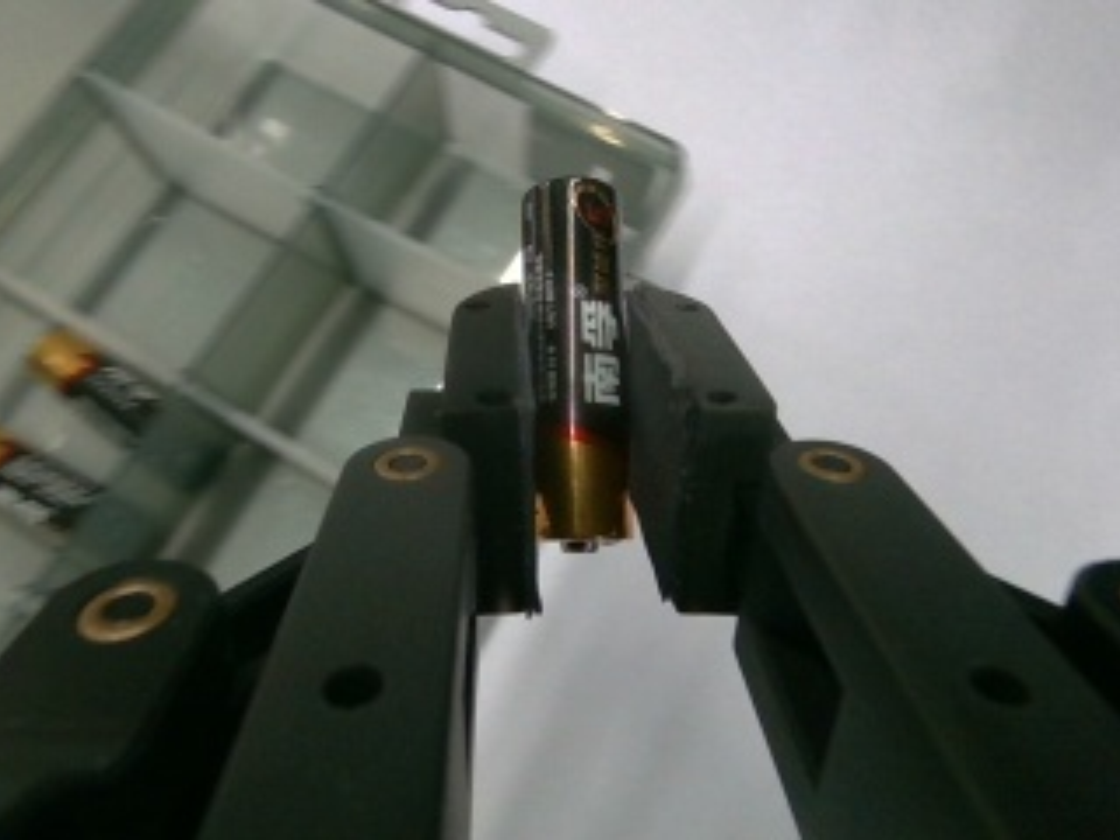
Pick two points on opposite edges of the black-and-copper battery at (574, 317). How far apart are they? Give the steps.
Physical span ~ 5.1 cm
Edge pixels: (567, 179), (587, 546)
Span in pixels = sqrt((587 - 567)**2 + (546 - 179)**2) = 368 px
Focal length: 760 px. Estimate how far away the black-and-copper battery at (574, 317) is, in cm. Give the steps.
Distance = focal length * physical span / span in pixels = 760 * 5.1 / 368 = 10.5 cm
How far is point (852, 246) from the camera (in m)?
0.207
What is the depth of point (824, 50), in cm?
22.4
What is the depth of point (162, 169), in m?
0.200
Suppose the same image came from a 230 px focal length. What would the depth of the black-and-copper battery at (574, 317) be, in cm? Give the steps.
Distance = focal length * physical span / span in pixels = 230 * 5.1 / 368 = 3.2 cm
